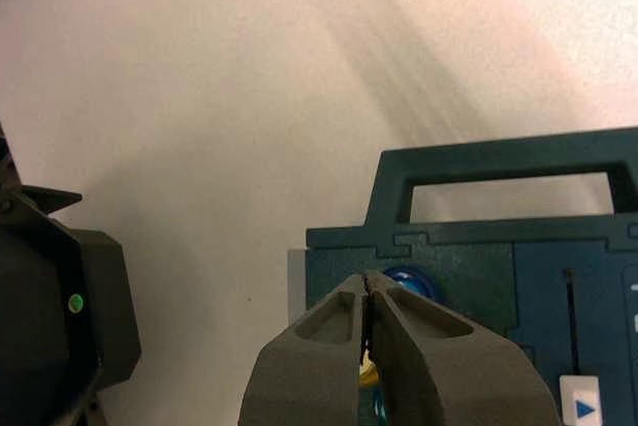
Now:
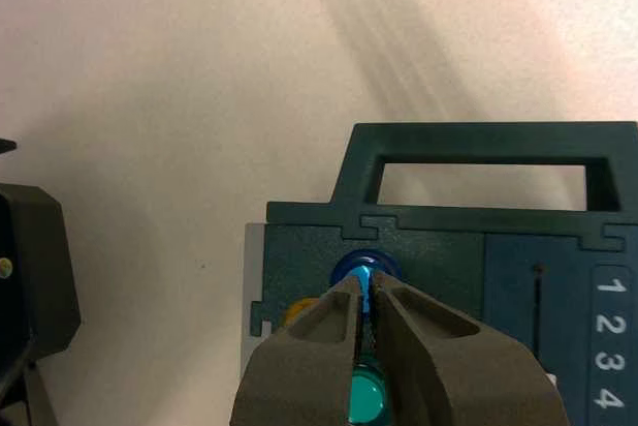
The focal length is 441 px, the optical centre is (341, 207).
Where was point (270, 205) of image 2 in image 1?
[309, 232]
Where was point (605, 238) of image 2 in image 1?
[632, 239]
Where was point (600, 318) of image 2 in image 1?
[637, 318]
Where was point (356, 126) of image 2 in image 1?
[383, 154]
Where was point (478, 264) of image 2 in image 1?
[509, 273]
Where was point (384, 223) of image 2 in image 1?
[416, 240]
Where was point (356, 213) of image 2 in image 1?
[389, 233]
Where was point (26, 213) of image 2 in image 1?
[94, 254]
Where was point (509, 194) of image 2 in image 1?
[539, 210]
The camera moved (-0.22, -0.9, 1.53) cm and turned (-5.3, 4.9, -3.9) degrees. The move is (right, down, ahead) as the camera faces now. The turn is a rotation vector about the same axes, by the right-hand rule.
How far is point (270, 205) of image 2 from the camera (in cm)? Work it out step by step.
Match in image 1: (309, 232)
Lens distortion: small
Without the rotation = (309, 232) rotated by (5.3, -4.9, 3.9) degrees = (271, 188)
Shift in y = 188 - 205 = -17 px
Pixels from centre = 188 - 207 = -19 px
Depth = (focal length · move down - pixels from centre · move ahead) / shift = (441 · (-0.9) - (-19) · 1.53) / (-17) = (-396.9 - (-29.07)) / (-17) = -367.83 / (-17) = 21.6 cm
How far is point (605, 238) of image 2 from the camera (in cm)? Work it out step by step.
Match in image 1: (632, 239)
Lens distortion: small
Without the rotation = (632, 239) rotated by (5.3, -4.9, 3.9) degrees = (578, 215)
Shift in x = 578 - 605 = -27 px
Pixels from centre = 578 - 341 = 237 px
Depth = (focal length · move right - pixels from centre · move ahead) / shift = (441 · (-0.22) - 237 · 1.53) / (-27) = (-97.02 - 362.61) / (-27) = -459.63 / (-27) = 17.0 cm
